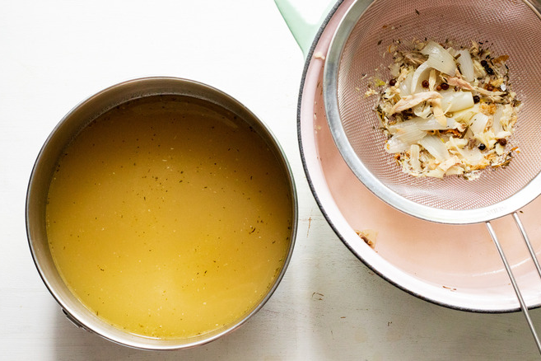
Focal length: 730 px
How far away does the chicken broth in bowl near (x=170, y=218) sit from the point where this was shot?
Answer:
~0.57 metres
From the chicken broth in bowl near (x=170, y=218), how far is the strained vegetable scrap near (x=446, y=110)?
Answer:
~0.23 metres
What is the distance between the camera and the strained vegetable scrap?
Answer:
~0.56 metres
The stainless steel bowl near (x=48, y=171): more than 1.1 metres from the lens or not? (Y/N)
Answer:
N
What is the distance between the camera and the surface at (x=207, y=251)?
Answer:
~0.57 metres
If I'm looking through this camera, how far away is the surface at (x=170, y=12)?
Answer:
~0.61 metres
